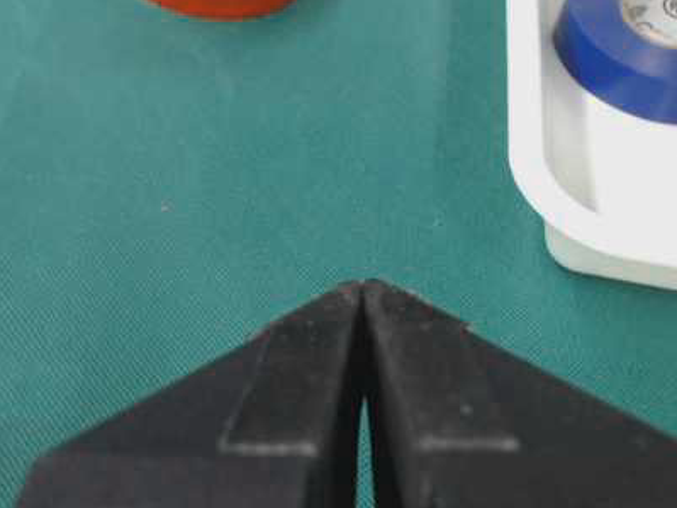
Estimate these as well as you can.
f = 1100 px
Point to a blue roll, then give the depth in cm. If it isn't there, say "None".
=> x=657, y=29, 38.1 cm
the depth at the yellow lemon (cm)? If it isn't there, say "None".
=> None
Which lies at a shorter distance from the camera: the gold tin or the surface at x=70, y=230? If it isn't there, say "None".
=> None
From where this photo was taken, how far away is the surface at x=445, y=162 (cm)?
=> 35.0
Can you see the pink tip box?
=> No.
